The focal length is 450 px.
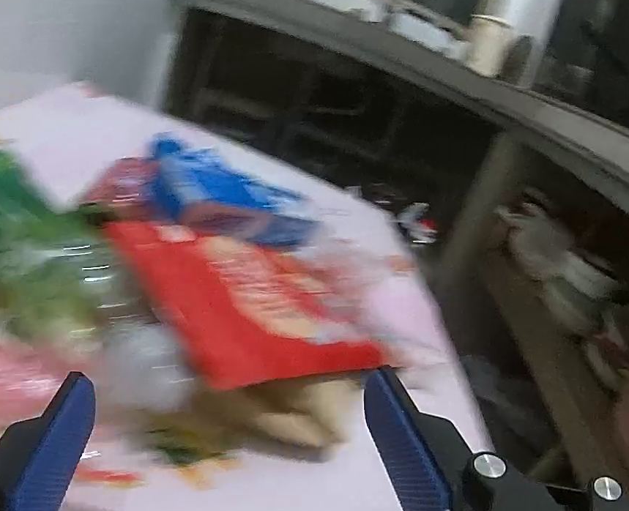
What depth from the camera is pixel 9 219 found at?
8.22 inches

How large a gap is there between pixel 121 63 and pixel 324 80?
0.754 metres

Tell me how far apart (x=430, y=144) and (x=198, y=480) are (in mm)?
1531

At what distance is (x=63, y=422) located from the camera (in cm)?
7.9

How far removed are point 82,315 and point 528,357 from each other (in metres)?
0.854

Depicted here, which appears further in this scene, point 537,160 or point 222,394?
point 537,160

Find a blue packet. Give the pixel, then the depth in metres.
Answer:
[232,202], 0.322 metres

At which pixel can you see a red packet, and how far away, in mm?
(254, 301), 249 mm

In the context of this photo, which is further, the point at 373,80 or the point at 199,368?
the point at 373,80

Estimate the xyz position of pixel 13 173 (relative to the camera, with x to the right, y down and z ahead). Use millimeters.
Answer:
(-192, -56, 241)

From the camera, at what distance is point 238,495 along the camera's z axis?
19.5 centimetres

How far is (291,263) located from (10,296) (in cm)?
20.4

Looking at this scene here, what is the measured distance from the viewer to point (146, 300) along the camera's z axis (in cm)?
21.4

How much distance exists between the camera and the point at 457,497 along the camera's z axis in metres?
0.070

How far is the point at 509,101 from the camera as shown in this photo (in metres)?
1.039

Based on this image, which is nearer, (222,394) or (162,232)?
(222,394)

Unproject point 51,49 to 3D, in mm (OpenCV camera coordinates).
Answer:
(-427, -359, 609)

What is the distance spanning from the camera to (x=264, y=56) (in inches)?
61.47

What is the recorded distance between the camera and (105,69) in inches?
34.40
